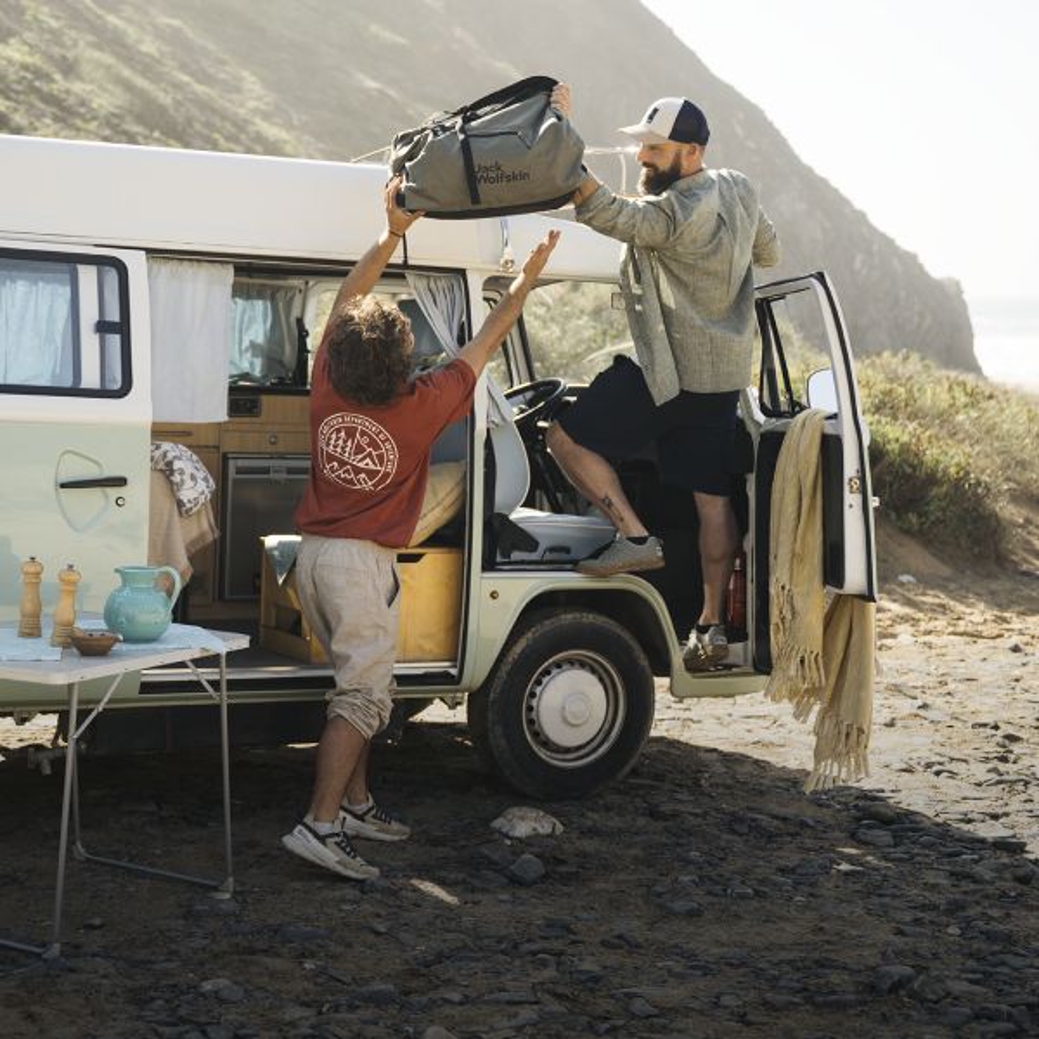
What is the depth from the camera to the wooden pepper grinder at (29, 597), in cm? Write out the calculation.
Opposite edges: (31, 556), (29, 638)
Real size across the view ≈ 25.1 cm
Size in the image = √((31 − 29)² + (638 − 556)²) = 82 px
Focal length ≈ 1870 px
Depth = focal length × real size / size in the image = 1870 × 25.1 / 82 = 572.4 cm
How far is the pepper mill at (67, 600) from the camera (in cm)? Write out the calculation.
Opposite edges: (71, 564), (60, 647)
Real size across the view ≈ 25.4 cm
Size in the image = √((71 − 60)² + (647 − 564)²) = 84 px
Depth = focal length × real size / size in the image = 1870 × 25.4 / 84 = 565.5 cm
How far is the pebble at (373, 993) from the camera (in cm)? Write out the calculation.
Opposite edges: (354, 995), (397, 995)
Real size across the view ≈ 11.8 cm
Size in the image = 397 − 354 = 43 px
Depth = focal length × real size / size in the image = 1870 × 11.8 / 43 = 513.2 cm
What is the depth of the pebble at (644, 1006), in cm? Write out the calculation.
Opposite edges: (628, 1009), (657, 1009)
Real size across the view ≈ 7.9 cm
Size in the image = 657 − 628 = 29 px
Depth = focal length × real size / size in the image = 1870 × 7.9 / 29 = 509.4 cm
